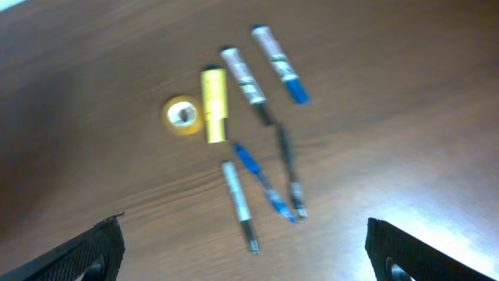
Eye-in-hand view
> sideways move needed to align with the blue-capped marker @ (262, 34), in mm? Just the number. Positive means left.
-21
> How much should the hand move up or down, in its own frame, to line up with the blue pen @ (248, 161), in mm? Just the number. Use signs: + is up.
-109
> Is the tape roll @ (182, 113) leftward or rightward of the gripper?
left
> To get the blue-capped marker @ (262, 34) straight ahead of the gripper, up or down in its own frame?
up
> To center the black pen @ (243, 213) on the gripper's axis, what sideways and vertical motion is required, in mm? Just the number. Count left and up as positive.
[6, -172]
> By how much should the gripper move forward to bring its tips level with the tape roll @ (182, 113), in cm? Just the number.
30
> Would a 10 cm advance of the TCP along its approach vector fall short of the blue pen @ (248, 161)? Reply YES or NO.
YES
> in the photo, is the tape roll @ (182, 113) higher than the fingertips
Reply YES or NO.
YES
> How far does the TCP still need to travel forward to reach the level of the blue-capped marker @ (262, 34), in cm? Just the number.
34
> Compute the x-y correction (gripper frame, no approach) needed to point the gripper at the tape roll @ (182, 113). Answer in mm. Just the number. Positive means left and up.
[101, -53]
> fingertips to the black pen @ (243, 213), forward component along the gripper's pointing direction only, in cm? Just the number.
21
